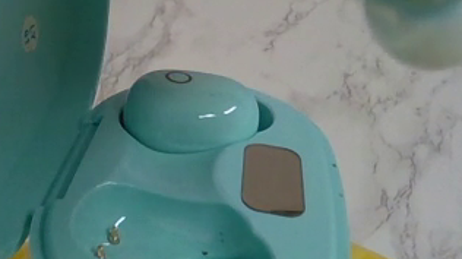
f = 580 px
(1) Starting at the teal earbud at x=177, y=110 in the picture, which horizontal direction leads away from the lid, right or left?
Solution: right
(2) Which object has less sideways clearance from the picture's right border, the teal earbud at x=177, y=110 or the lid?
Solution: the teal earbud
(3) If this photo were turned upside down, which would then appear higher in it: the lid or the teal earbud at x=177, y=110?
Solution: the teal earbud
